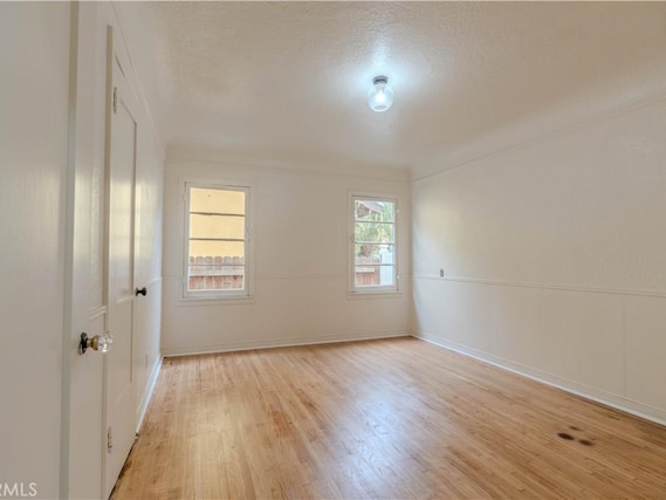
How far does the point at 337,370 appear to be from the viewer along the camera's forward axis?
340 cm

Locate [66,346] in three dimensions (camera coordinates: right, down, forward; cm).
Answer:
(-73, 26, 85)

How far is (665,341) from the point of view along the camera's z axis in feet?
8.15

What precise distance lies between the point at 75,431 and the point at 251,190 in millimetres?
3539

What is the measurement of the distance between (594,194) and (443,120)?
57.1 inches

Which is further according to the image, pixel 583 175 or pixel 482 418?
pixel 583 175

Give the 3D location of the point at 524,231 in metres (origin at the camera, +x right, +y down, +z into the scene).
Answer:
(1.98, -0.19, 3.45)

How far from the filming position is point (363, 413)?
2465 millimetres

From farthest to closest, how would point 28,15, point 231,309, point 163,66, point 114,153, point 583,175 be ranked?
point 231,309, point 583,175, point 163,66, point 114,153, point 28,15

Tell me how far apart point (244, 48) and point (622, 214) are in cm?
314

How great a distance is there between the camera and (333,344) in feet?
14.5

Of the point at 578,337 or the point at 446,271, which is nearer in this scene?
the point at 578,337

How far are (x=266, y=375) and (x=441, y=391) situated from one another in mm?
1667

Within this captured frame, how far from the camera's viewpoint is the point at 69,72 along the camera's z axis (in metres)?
0.86

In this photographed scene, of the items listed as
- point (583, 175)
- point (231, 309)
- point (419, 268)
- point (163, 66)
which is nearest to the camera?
point (163, 66)

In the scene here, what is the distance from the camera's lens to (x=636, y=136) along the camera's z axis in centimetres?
265

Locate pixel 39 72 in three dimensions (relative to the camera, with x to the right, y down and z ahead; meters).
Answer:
(-0.66, -0.40, 0.69)

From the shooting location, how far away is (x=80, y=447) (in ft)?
3.27

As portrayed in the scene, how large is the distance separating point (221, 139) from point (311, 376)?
2763mm

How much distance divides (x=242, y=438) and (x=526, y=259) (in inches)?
123

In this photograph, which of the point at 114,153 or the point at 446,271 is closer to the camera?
the point at 114,153

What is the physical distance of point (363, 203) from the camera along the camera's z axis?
4914 millimetres

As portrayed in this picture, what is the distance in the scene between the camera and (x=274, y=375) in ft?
10.6
